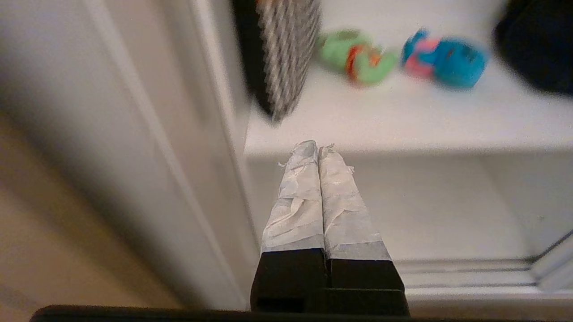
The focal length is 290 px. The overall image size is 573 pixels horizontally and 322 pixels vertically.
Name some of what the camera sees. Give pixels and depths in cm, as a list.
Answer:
- green plush toy [356, 56]: 58.3 cm
- black-and-white houndstooth cushion [287, 49]: 51.2 cm
- blue plush toy [445, 58]: 55.9 cm

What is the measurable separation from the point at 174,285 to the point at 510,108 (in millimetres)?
768

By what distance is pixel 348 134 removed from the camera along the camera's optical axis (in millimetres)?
523

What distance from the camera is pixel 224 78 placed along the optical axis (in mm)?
413

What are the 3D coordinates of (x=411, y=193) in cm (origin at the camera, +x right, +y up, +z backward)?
(41.4, -9.7, -96.3)

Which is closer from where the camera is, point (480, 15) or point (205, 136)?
point (205, 136)

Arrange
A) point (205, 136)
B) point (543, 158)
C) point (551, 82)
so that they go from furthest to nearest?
point (543, 158) > point (551, 82) > point (205, 136)

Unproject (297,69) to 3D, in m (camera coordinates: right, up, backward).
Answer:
(0.021, 0.185, -0.570)

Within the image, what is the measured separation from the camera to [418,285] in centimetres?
77.5

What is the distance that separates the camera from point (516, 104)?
557 millimetres

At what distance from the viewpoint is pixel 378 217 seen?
35.79 inches

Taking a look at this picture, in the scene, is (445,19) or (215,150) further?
(445,19)

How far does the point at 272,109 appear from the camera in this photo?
0.547 meters

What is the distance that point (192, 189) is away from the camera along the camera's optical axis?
425mm

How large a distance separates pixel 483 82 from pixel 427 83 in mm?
116

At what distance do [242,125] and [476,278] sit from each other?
0.748 metres

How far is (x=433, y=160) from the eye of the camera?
1040mm

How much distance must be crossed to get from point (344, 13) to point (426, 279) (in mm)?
758
